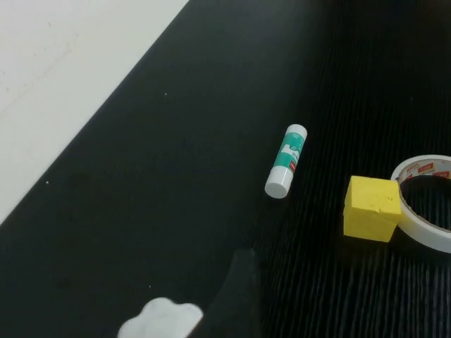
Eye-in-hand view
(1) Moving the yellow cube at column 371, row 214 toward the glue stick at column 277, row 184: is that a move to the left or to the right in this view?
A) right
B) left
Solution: B) left
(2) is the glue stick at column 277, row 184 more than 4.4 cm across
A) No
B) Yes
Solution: A) No
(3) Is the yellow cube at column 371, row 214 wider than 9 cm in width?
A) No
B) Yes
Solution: A) No
